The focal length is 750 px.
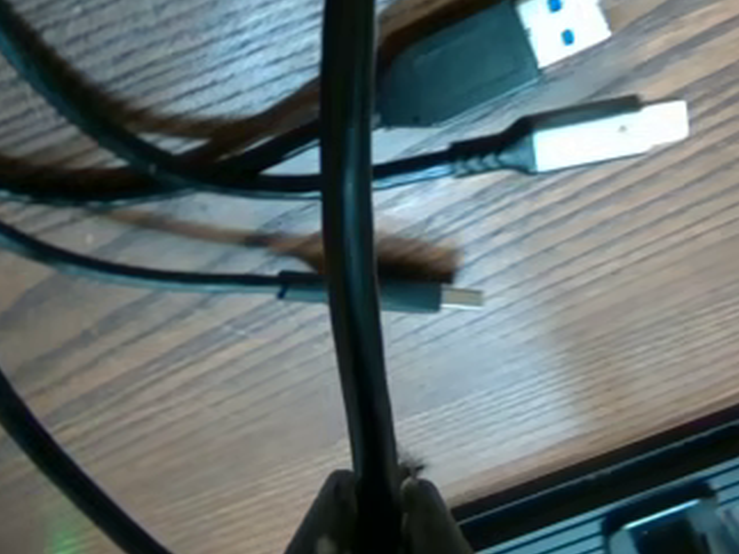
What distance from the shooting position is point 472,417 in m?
0.24

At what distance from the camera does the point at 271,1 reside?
118 millimetres

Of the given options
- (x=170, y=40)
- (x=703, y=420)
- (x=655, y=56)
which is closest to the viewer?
(x=170, y=40)

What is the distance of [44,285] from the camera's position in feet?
0.51

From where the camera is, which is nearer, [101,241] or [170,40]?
[170,40]

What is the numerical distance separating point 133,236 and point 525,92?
0.08 meters

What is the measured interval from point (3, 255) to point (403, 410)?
12.7 centimetres

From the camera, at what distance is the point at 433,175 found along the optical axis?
5.99 inches

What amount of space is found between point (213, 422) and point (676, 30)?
0.15 meters

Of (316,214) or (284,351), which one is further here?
(284,351)

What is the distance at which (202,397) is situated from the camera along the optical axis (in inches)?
7.87

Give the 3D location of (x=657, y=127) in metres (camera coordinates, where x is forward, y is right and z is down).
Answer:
(0.155, 0.061, -0.032)

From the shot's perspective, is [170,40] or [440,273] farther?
[440,273]

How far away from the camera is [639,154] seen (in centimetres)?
16.4

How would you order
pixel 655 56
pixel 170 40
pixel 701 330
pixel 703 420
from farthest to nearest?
1. pixel 703 420
2. pixel 701 330
3. pixel 655 56
4. pixel 170 40

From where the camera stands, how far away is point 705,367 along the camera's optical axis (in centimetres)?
25.7

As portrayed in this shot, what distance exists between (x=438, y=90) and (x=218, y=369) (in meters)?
0.10

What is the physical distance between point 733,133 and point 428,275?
7.8cm

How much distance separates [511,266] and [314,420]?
0.255 ft

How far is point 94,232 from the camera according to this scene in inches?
5.79

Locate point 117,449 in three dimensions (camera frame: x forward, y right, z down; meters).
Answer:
(0.211, -0.070, 0.048)

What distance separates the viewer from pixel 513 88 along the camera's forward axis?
13.1 cm

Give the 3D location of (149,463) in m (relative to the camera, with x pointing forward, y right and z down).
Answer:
(0.221, -0.064, 0.054)
